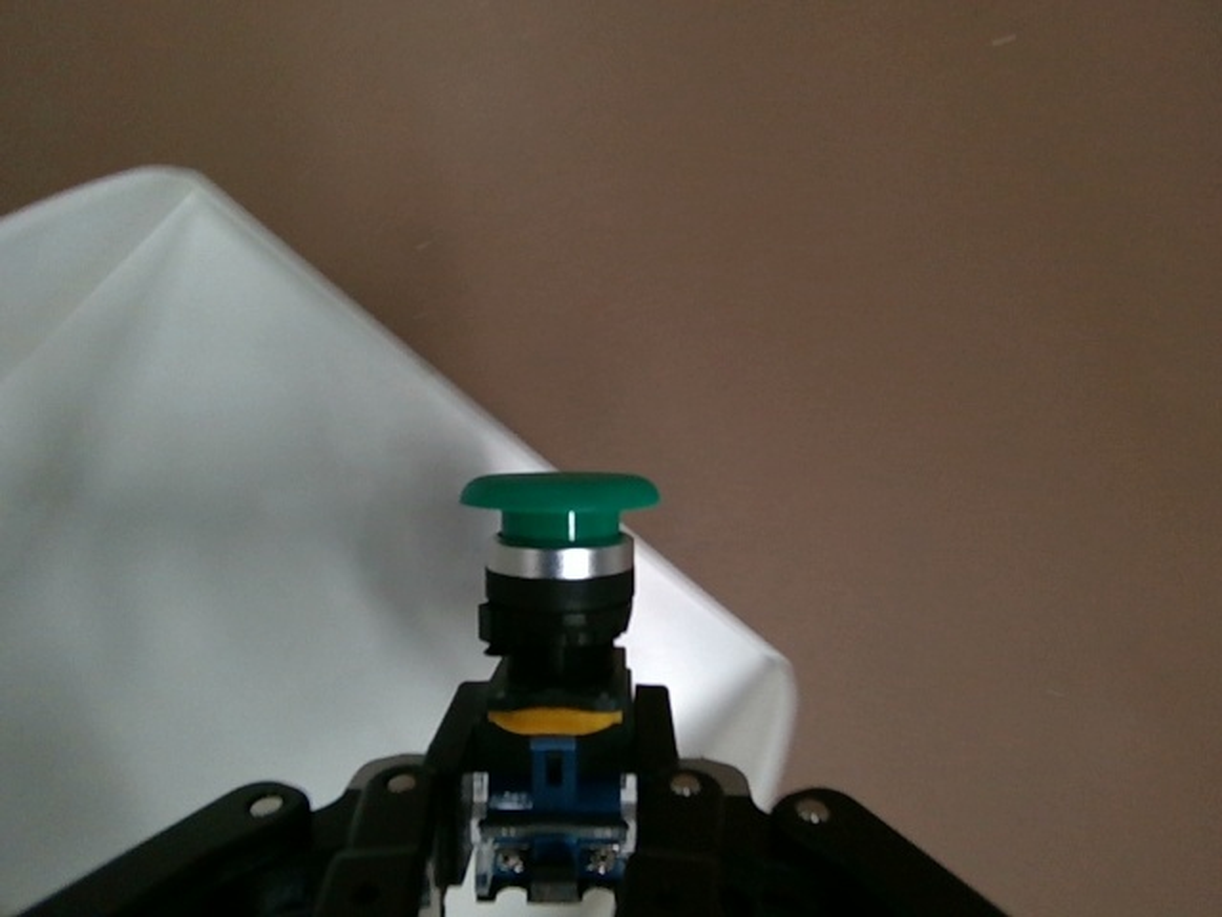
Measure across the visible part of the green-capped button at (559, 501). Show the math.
Actual span ~ 1.4 cm
Endpoints: (559, 472), (559, 545)
Span in pixels = 545 - 472 = 73 px
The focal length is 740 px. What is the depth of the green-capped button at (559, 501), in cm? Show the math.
Depth = focal length * actual span / span in pixels = 740 * 1.4 / 73 = 14.2 cm
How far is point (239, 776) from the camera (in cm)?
23.0
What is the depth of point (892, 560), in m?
0.340
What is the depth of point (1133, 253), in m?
0.365
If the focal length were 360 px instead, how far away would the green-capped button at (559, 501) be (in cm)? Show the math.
Depth = focal length * actual span / span in pixels = 360 * 1.4 / 73 = 6.9 cm
